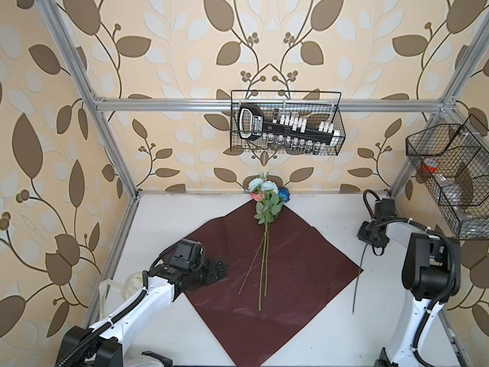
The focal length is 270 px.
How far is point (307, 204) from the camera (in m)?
1.185
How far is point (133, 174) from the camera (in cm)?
120.7
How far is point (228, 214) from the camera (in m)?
1.157
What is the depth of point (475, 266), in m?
0.829
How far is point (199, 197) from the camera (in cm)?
122.9
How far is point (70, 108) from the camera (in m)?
0.858
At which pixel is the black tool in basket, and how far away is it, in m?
(251, 125), 0.881 m
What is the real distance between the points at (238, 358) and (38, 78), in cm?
92.7
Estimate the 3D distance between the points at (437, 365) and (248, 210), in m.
0.781
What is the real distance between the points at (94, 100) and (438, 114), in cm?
117.7
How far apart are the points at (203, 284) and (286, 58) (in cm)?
72.9
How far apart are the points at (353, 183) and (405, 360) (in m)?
0.783
